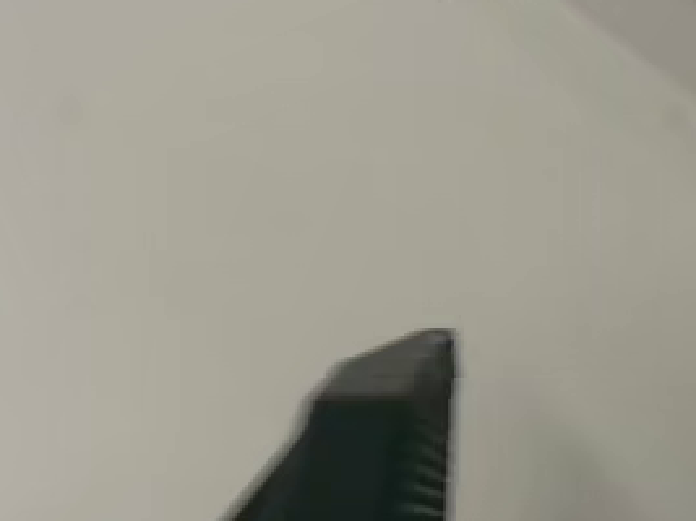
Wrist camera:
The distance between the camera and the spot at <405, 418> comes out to 7.3 cm.
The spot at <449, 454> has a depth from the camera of 8.9 cm.
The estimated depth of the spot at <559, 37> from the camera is 18.5 cm.
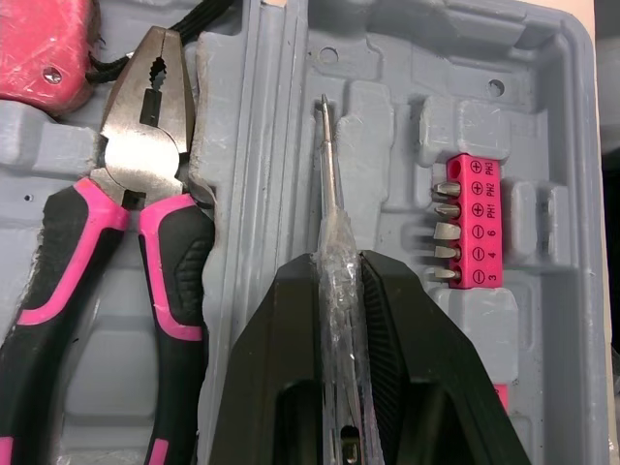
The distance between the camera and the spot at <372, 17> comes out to 14.2 cm.
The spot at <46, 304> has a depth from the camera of 10.5 cm.
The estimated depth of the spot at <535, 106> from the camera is 15.3 cm.
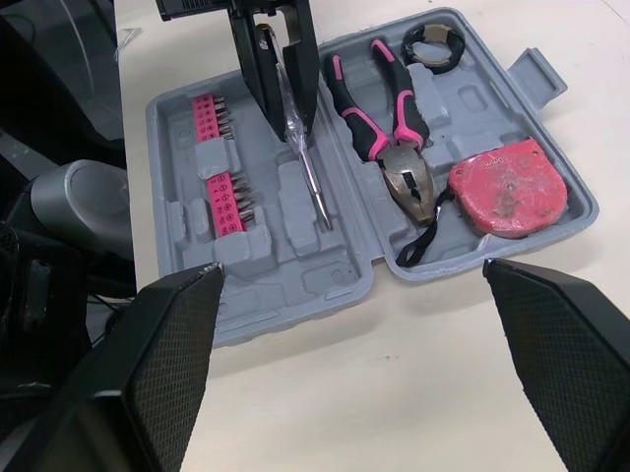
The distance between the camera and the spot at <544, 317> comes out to 7.4 cm.
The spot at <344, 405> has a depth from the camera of 19.9 cm.
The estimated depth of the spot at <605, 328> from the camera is 6.1 cm.
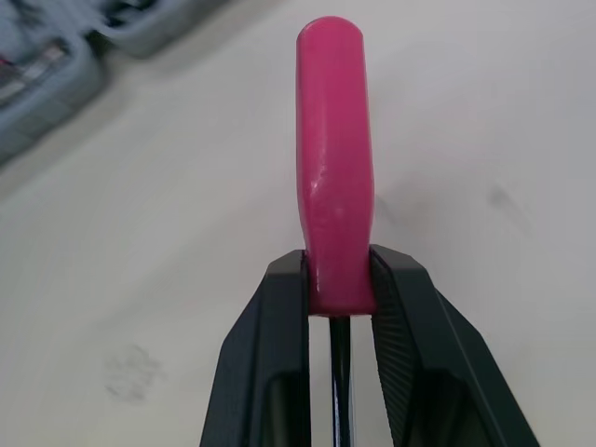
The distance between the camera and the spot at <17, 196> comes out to 18.4 cm.
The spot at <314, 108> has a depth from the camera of 9.5 cm.
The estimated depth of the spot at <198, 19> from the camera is 18.4 cm.
